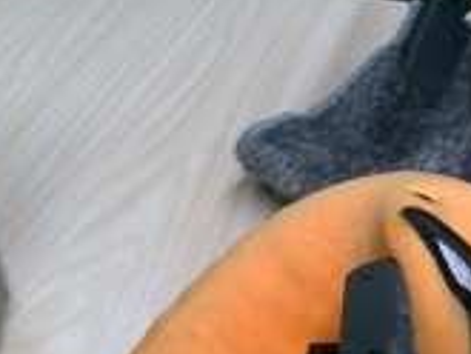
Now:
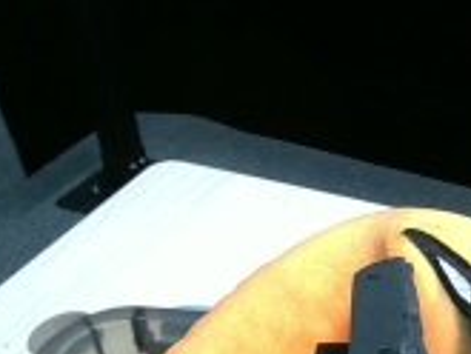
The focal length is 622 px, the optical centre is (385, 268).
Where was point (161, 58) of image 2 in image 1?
out of view
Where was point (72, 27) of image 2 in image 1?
out of view
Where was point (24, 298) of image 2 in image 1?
out of view
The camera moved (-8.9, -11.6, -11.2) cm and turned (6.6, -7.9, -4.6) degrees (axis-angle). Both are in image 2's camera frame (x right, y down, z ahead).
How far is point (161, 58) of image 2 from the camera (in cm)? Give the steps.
Match in image 1: out of view, so can't triangulate
Depth ≈ 140.4 cm
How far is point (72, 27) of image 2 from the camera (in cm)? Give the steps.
Match in image 1: out of view, so can't triangulate
Depth ≈ 139.2 cm
